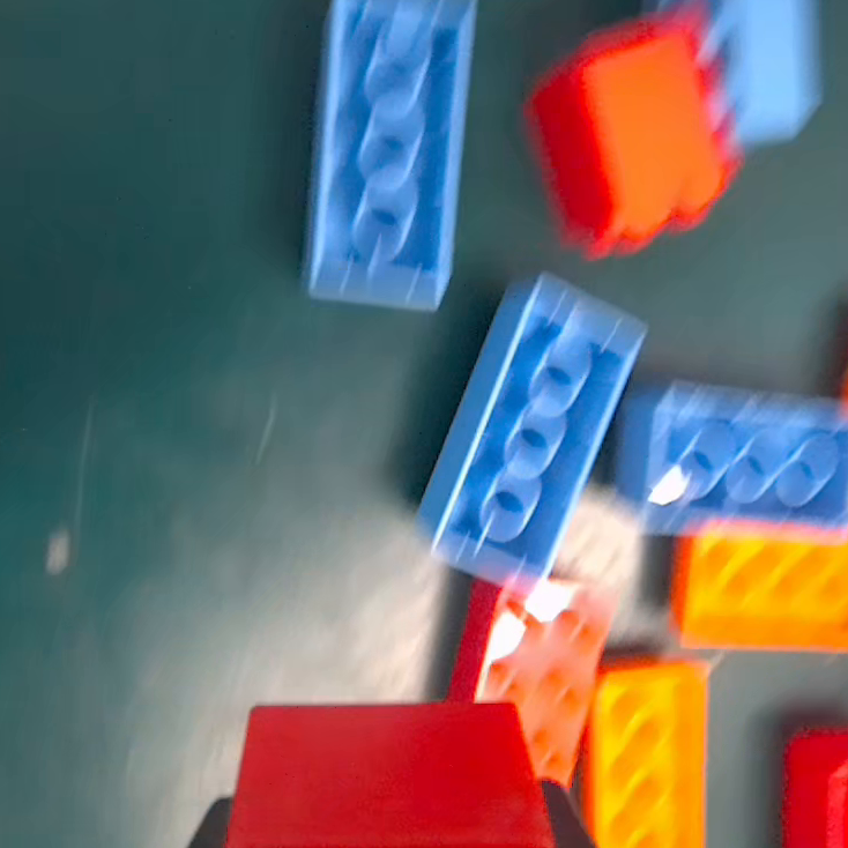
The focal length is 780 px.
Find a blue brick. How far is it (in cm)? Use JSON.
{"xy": [398, 25], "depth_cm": 18.4}
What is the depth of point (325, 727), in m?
0.090
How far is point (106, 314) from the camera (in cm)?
19.0
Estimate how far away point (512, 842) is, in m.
0.075
